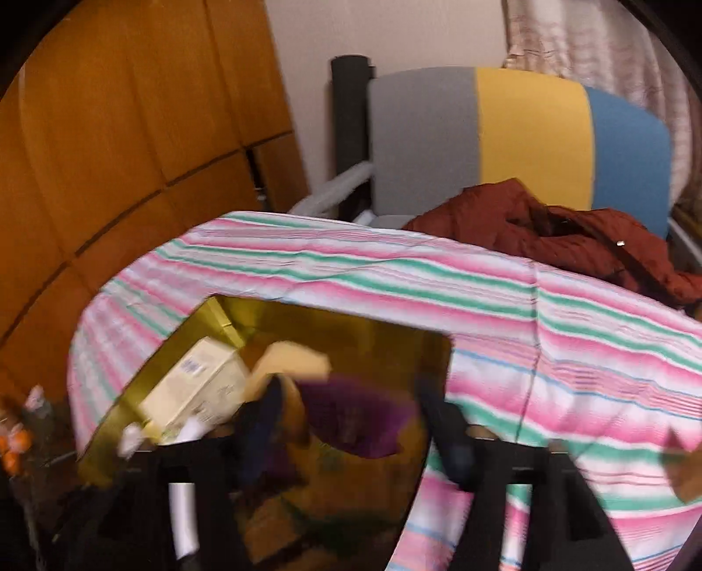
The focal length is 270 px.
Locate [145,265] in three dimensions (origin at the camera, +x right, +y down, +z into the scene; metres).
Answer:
(-0.546, -0.112, 0.571)

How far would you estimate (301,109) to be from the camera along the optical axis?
1070 millimetres

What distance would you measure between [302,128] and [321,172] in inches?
10.56

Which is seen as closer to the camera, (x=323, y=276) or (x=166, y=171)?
(x=323, y=276)

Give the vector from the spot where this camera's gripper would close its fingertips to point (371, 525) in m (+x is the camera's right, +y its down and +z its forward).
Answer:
(0.013, 0.101, 0.001)

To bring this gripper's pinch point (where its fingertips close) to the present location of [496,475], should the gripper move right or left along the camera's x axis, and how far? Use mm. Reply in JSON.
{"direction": "right", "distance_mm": 36}

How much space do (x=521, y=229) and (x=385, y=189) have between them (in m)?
0.585

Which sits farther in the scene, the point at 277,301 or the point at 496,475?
the point at 277,301

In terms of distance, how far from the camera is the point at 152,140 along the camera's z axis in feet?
1.855

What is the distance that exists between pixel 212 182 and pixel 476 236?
91.8cm

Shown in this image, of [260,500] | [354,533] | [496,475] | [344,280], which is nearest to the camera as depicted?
[496,475]

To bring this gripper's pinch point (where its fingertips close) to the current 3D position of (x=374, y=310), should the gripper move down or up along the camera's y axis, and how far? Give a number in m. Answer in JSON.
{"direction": "up", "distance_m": 0.034}

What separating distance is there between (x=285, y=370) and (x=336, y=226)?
33.4 centimetres

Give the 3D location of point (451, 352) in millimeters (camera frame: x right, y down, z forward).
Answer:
(68, 29, 169)

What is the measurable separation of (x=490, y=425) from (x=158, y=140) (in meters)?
1.046

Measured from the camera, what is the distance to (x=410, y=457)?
0.165 meters

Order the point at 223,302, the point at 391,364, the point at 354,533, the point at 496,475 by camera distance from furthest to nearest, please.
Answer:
the point at 223,302, the point at 391,364, the point at 354,533, the point at 496,475

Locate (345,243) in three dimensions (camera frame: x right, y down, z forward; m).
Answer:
(-0.005, -0.101, 0.415)

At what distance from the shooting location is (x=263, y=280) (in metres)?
0.388

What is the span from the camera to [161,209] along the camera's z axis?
0.693 metres

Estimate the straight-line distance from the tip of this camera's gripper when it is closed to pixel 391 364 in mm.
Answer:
101

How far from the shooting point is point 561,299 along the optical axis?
24.1 cm

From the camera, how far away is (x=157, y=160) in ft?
2.005

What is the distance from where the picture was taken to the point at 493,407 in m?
0.177

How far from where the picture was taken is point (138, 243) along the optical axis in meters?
0.648

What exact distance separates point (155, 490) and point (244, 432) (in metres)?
0.034

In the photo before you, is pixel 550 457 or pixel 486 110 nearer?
pixel 550 457
